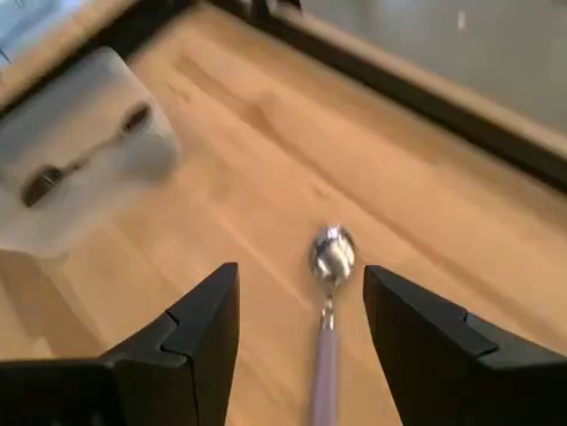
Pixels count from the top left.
Please compare the surface at (156, 118) and the surface at (345, 317) and say which is nearer to the camera. Answer in JSON.
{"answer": "surface at (345, 317)"}
I'd like to know the distance between the surface at (156, 118) and the surface at (345, 317). Give it in centimeters. A rough figure will do. Answer in JSON.
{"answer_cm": 23}
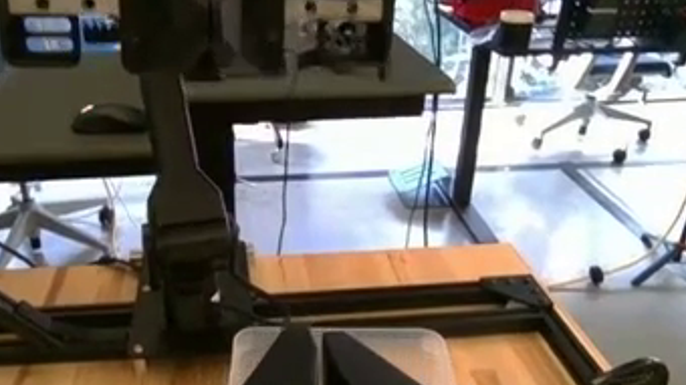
Please compare the surface at (283, 317) and the surface at (67, 97) and say which is nearer to the camera. Answer in JSON.
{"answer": "surface at (283, 317)"}
I'd like to know the distance between the surface at (182, 311) and the surface at (134, 111). Give it in centimeters. A rough figure will do. Answer in JSON.
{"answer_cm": 52}
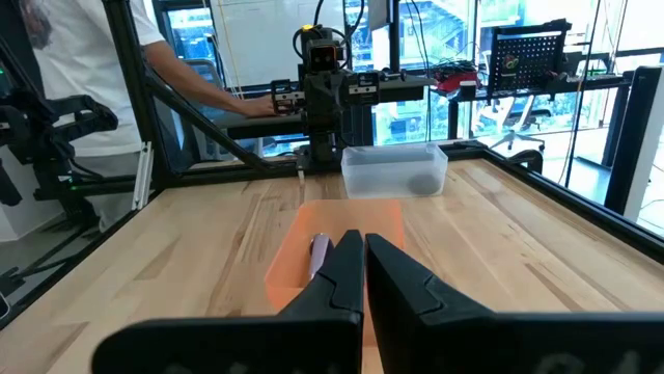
Please compare the surface at (79, 318) and the surface at (498, 47) and say which is nearer to the camera. Answer in JSON.
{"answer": "surface at (79, 318)"}
I'd like to know the distance between the surface at (79, 318) and the surface at (498, 47). Give it in centimeters. A rough figure will do. Answer in JSON.
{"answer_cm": 239}
